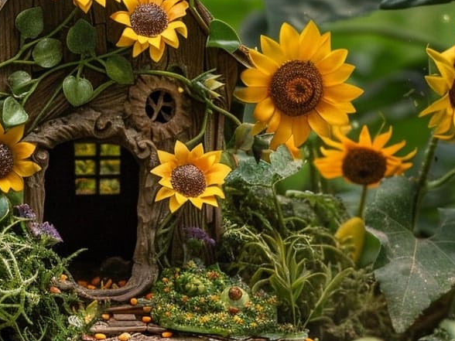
Query: If I'm looking through this camera, how far away is the miniature wooden fairy house at (56, 55), in cm? Number only.
Result: 62.1
Query: Width of the dark arched doorway at (93, 203) please. Report lengths in cm. Number only.
Result: 4.7
Query: How long is the dark arched doorway at (93, 203) at its longest point, in cm? Number only.
Result: 6.8
